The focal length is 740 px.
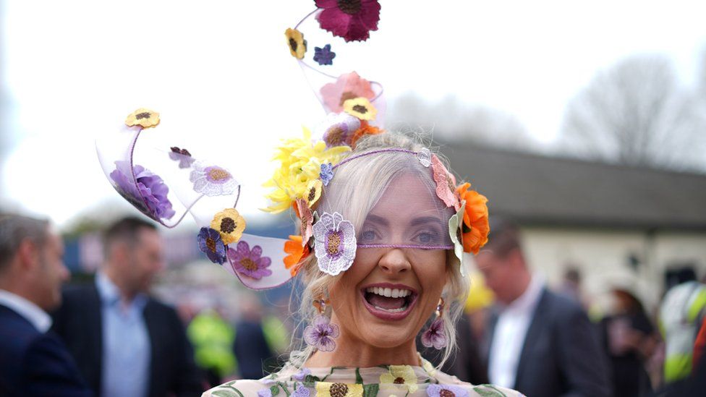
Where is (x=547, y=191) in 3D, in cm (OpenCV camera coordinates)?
(607, -20, 2308)

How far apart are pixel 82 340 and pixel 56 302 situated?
0.68 meters

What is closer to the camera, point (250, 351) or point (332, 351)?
point (332, 351)

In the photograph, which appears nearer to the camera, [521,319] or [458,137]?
[521,319]

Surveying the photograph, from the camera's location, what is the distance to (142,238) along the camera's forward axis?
5430 millimetres

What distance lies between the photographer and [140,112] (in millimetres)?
2260

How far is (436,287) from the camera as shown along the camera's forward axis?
2223 mm

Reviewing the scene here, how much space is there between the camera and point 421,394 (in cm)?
221

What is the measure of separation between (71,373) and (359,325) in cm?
202

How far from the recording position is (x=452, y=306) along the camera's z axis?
2678 mm

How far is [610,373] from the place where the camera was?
266 inches

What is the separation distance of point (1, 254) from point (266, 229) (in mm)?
3961

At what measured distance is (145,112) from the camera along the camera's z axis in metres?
2.26

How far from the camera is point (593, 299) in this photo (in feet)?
38.6

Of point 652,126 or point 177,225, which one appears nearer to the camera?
point 177,225

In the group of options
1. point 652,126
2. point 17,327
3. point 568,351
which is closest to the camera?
point 17,327

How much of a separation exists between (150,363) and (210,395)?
10.3ft

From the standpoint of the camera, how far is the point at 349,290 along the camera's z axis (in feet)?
7.13

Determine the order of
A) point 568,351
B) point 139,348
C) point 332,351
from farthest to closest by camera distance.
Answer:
point 139,348 > point 568,351 > point 332,351

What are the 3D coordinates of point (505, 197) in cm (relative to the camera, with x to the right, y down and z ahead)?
(436, -2, 2111)

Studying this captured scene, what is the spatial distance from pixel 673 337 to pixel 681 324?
3.3 inches

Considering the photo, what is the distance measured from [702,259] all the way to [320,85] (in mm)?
23742

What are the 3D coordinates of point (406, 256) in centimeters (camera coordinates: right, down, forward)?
(16, 17, 215)
